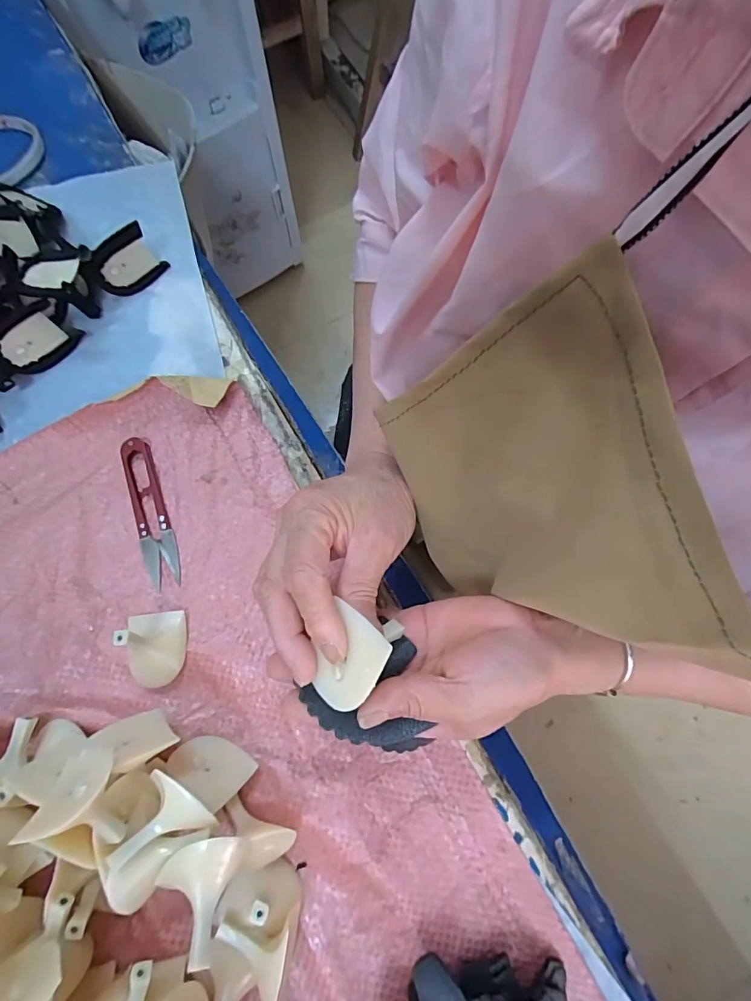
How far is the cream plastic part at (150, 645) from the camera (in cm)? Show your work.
Edges: (150, 613), (150, 689)
Real size ≈ 5.0 cm
Apparent size = 689 − 613 = 76 px
Focal length ≈ 460 px
Distance = focal length × real size ÷ apparent size = 460 × 5.0 ÷ 76 = 30.3 cm
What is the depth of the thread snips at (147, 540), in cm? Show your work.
Edges: (127, 439), (160, 590)
Real size ≈ 11.6 cm
Apparent size = √((160 − 127)² + (590 − 439)²) = 155 px
Distance = focal length × real size ÷ apparent size = 460 × 11.6 ÷ 155 = 34.4 cm
